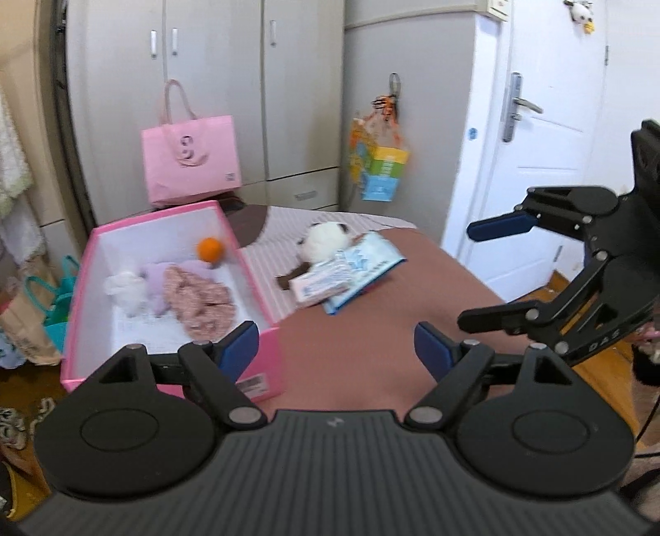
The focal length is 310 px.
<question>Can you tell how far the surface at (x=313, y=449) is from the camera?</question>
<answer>1.9 inches</answer>
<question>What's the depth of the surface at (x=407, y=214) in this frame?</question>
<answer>40.6 inches</answer>
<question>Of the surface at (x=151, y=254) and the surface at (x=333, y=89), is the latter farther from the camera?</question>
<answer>yes</answer>
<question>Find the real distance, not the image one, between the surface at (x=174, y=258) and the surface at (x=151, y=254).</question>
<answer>1.6 inches</answer>
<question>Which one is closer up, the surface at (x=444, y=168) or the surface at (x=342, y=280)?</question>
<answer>the surface at (x=342, y=280)</answer>
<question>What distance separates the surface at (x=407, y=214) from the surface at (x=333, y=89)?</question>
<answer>23.9 inches</answer>
